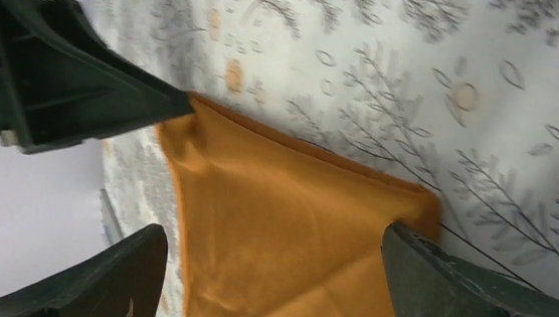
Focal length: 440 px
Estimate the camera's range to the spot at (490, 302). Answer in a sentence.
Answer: Measured from the camera, the spot at (490, 302) is 77 millimetres away.
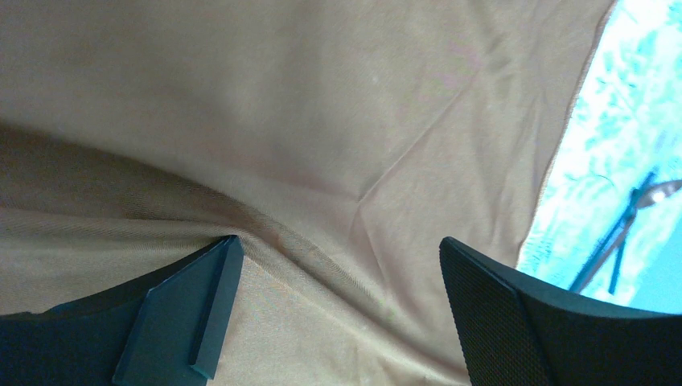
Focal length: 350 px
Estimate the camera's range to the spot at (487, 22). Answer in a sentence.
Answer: Measured from the camera, the spot at (487, 22) is 177 millimetres away.
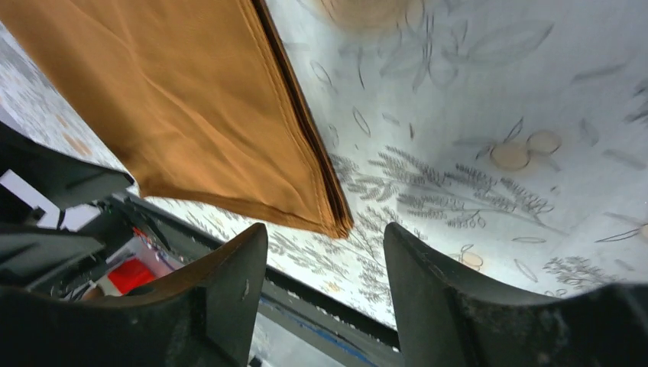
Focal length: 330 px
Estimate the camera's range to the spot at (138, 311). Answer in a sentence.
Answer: Measured from the camera, the spot at (138, 311) is 49 millimetres away.
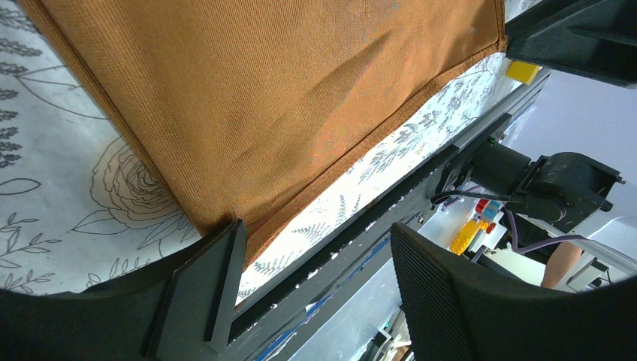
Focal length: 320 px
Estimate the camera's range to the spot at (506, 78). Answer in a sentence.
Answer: Measured from the camera, the spot at (506, 78) is 387 millimetres away.
